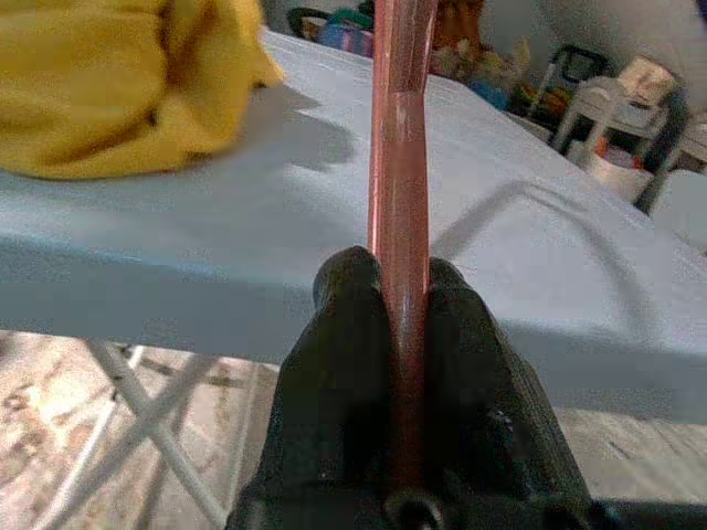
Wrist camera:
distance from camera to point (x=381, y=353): 6.3 centimetres
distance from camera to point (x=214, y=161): 19.7 centimetres
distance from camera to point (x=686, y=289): 22.4 centimetres
